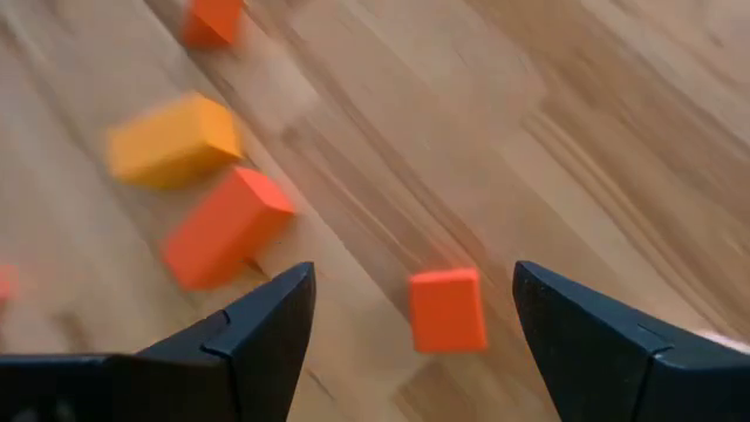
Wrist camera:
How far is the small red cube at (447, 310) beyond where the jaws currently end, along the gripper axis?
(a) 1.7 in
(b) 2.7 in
(a)
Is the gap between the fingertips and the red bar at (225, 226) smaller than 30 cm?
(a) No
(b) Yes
(b)
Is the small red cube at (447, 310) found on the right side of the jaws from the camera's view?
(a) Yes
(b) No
(a)
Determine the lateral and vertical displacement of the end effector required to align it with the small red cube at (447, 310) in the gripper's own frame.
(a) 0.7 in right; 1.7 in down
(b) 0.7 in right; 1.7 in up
(a)
